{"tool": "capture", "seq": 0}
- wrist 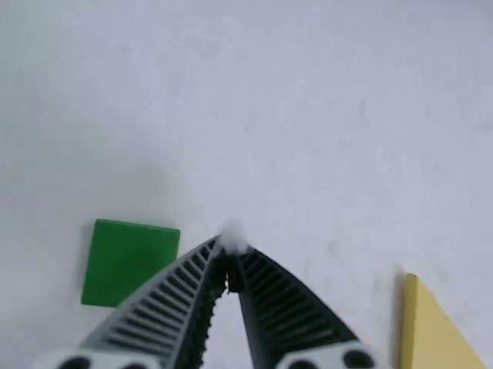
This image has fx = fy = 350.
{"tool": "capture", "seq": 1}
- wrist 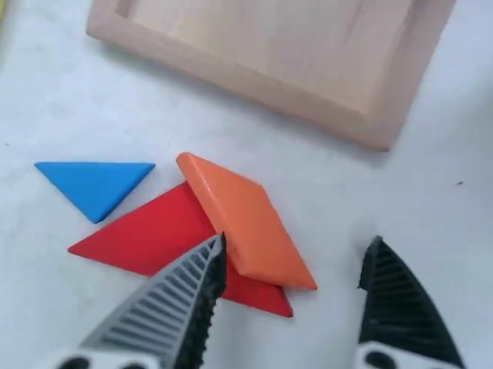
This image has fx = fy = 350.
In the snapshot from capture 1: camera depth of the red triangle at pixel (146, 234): 14.5 cm
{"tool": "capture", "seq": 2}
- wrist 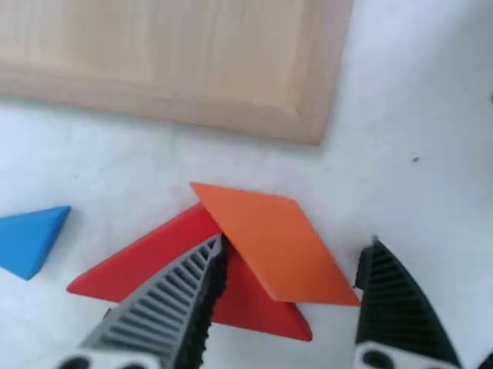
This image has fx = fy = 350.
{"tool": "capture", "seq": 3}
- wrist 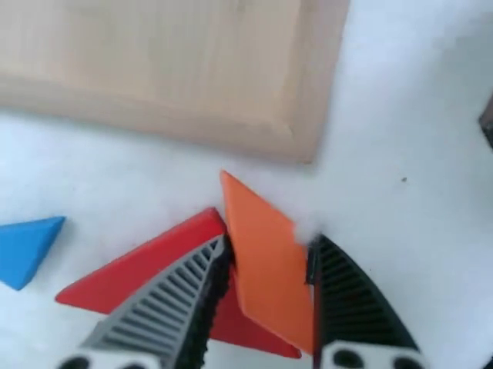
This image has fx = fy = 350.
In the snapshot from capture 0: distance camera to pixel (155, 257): 14.8 cm
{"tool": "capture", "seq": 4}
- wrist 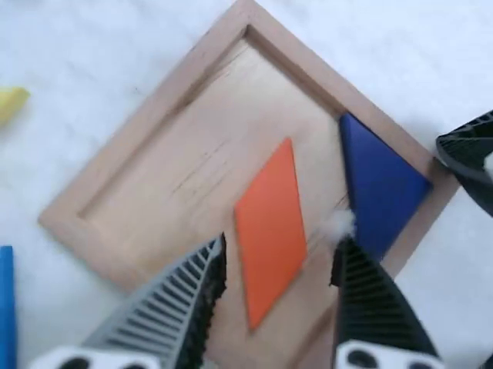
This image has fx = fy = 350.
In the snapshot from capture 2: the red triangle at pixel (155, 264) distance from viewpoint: 12.9 cm
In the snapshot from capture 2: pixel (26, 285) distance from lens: 13.7 cm
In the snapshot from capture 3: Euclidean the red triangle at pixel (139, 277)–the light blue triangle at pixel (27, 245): 4.2 cm
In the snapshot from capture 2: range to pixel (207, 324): 9.7 cm
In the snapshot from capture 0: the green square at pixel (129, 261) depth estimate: 14.6 cm
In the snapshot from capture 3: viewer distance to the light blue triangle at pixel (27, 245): 12.7 cm
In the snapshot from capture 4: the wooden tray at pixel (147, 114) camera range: 14.2 cm
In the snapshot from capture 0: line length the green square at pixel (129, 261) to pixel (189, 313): 6.6 cm
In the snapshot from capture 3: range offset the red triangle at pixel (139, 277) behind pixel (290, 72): 2.4 cm
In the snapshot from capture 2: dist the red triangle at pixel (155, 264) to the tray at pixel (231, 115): 6.2 cm
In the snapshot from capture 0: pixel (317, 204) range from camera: 17.6 cm
